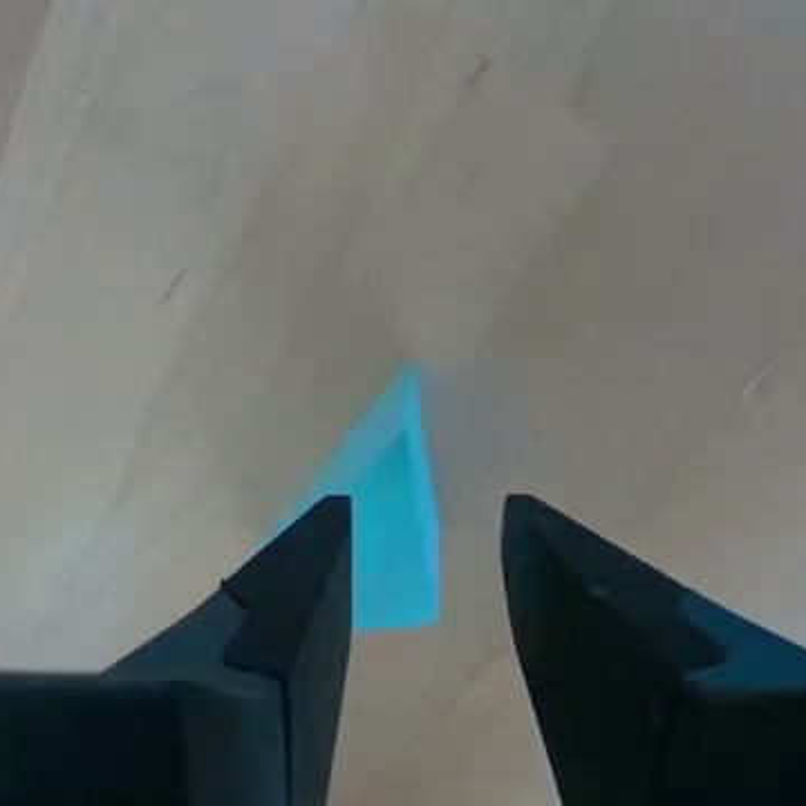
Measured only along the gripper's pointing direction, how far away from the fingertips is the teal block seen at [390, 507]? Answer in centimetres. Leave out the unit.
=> 4.5
